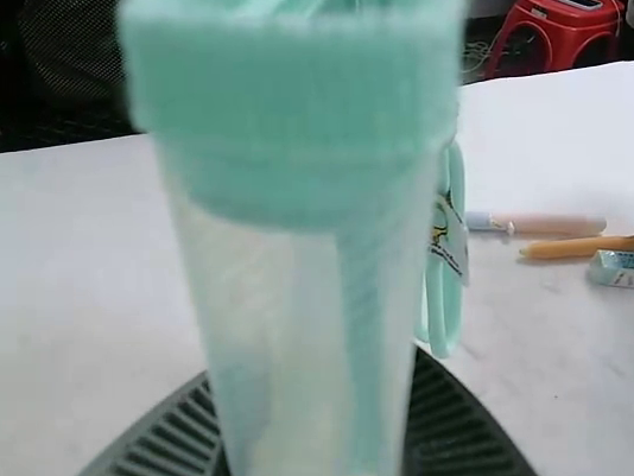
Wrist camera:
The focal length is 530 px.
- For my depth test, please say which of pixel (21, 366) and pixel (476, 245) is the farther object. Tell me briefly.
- Pixel (476, 245), by depth.
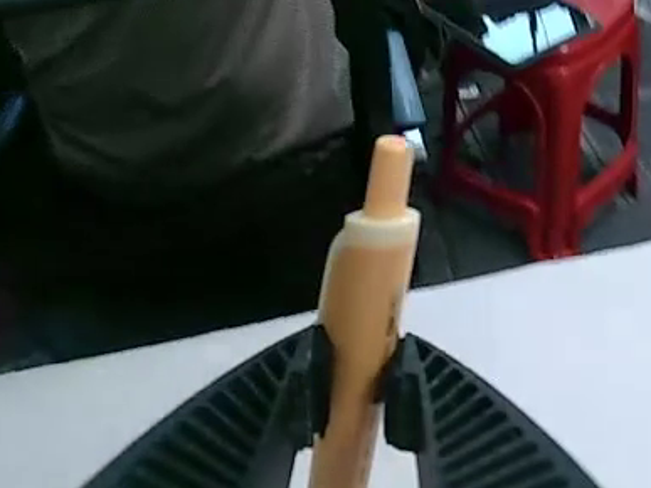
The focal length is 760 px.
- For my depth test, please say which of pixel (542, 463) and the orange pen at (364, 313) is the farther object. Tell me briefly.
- The orange pen at (364, 313), by depth.
